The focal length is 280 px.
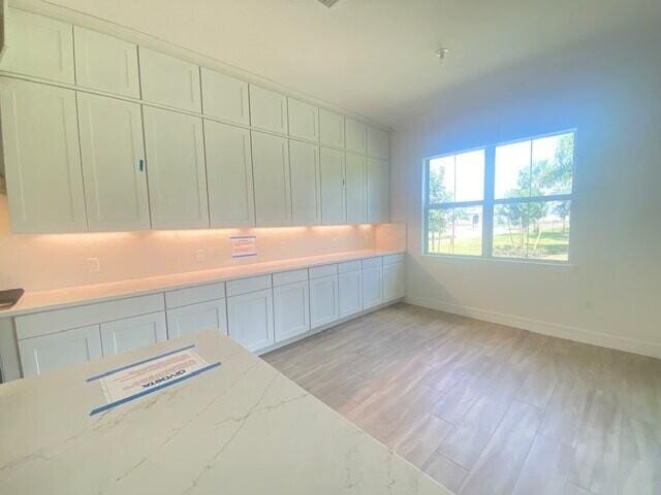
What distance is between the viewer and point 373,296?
4.10m

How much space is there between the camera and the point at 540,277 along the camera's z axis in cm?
330

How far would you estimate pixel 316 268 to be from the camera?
130 inches

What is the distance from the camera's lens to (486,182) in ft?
12.0

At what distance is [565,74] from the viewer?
2900mm

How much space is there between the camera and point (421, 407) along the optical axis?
204 centimetres

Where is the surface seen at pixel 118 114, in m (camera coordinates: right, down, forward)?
(-1.68, -1.05, 2.21)

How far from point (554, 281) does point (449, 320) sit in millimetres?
1274

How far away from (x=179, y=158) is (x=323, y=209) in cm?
178

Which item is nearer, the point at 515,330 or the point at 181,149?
the point at 181,149

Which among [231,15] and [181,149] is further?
[181,149]

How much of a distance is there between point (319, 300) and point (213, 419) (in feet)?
8.78

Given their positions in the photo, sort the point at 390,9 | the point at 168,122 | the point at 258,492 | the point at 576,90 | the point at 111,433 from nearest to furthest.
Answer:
the point at 258,492
the point at 111,433
the point at 390,9
the point at 168,122
the point at 576,90

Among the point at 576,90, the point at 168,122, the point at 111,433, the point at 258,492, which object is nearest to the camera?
the point at 258,492

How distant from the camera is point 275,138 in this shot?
316cm

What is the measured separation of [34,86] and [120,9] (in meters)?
0.79

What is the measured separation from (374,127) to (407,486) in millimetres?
4537

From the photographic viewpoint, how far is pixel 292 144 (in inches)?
131

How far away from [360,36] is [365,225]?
2.88 meters

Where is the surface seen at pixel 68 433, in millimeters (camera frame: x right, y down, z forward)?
(-622, 443, 661)

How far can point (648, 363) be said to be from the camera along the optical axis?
256cm

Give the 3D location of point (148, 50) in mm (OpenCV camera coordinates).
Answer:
(-1515, -1643, 2311)
